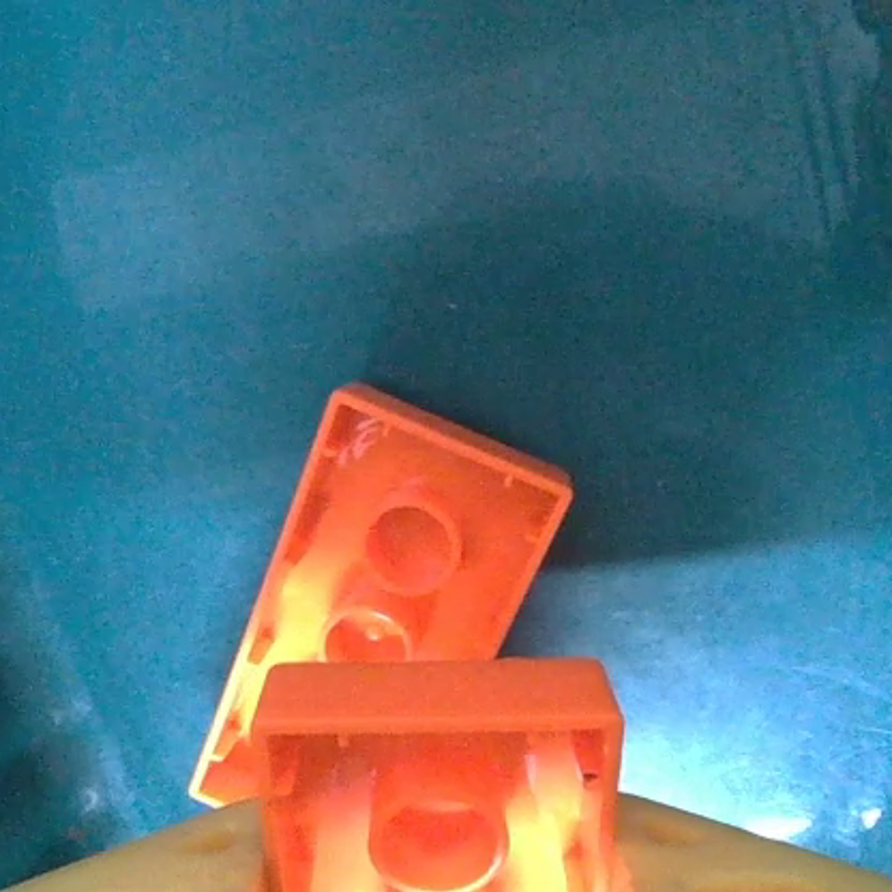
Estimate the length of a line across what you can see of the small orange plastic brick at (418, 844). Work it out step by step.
True span ≈ 3.2 cm
Endpoints: (266, 844), (612, 844)
Apparent span = 612 - 266 = 346 px
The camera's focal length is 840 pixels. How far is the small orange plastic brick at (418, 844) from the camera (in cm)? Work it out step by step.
Depth = focal length * true span / apparent span = 840 * 3.2 / 346 = 7.8 cm
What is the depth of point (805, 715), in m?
0.119
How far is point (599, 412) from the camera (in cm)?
11.1
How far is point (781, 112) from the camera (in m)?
0.097
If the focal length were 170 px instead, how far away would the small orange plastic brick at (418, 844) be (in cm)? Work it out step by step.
Depth = focal length * true span / apparent span = 170 * 3.2 / 346 = 1.6 cm
